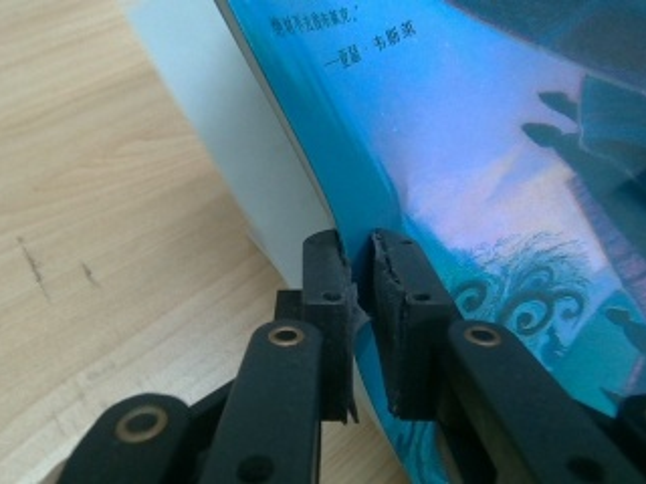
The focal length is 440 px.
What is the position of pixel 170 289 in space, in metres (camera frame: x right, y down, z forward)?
(-0.077, 0.024, 0.217)

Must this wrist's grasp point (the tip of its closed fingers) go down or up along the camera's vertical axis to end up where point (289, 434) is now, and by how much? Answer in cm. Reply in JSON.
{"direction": "down", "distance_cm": 1.7}

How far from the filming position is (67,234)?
223mm

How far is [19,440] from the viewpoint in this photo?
0.178 metres

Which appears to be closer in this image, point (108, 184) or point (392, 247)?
point (392, 247)

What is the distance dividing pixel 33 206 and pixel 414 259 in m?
0.223

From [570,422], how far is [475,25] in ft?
0.382

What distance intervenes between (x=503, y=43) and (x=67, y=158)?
23.2 cm

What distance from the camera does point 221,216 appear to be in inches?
9.45

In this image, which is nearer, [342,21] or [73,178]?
[342,21]

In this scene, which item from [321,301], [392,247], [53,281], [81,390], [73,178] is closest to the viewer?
[321,301]

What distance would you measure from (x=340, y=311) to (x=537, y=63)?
0.346ft

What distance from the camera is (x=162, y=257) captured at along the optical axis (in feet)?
0.737

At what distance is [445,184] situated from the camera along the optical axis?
0.130 m

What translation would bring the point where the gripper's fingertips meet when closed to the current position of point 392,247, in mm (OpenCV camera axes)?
(8, -5, -15)

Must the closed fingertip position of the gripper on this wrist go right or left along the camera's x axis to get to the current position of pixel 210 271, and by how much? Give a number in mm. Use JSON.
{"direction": "left", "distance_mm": 65}

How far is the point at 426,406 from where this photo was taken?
80mm

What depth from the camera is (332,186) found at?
0.105 meters

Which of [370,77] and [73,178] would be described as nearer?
[370,77]

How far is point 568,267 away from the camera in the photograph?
14.0cm

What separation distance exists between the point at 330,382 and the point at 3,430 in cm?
17.8

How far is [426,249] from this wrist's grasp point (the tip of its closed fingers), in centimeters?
3.0

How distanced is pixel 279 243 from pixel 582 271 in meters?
0.097

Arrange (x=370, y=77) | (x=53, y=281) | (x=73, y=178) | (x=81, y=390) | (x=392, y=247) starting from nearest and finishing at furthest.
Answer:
(x=392, y=247) < (x=370, y=77) < (x=81, y=390) < (x=53, y=281) < (x=73, y=178)

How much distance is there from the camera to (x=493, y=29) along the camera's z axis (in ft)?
0.428

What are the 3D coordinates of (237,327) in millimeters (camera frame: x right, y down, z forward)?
(-42, 42, 213)

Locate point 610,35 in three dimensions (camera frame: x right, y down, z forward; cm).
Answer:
(8.4, -6.1, 13.0)
